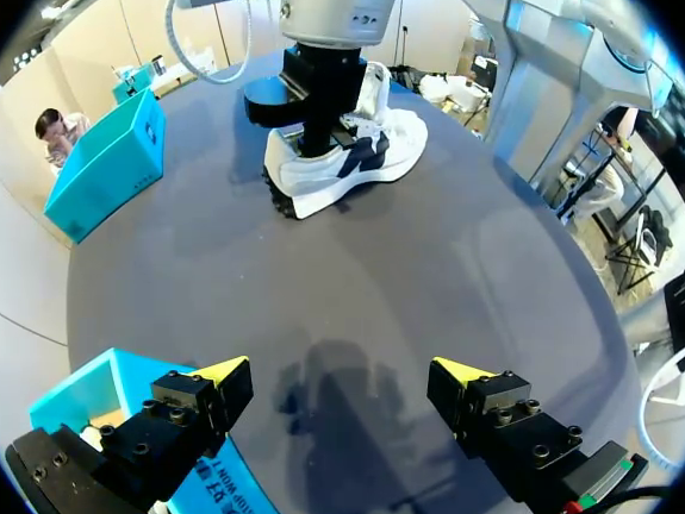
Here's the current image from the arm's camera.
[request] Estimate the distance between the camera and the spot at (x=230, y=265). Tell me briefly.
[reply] The spot at (x=230, y=265) sits about 31.6 cm away.
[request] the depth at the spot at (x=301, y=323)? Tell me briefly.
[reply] 28.0 cm or so.
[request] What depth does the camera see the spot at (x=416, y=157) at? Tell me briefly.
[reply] Maybe 38.0 cm.
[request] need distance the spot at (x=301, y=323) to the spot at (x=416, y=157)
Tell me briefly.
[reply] Around 31.0 cm, point to point.
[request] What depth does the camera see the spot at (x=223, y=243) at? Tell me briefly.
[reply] Depth: 33.3 cm.
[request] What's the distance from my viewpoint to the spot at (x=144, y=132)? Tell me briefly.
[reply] Depth: 35.8 cm.
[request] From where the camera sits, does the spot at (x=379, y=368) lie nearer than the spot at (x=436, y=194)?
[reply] yes
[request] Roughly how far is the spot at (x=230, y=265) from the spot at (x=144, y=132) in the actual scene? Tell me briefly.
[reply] Around 38.5 cm, point to point.
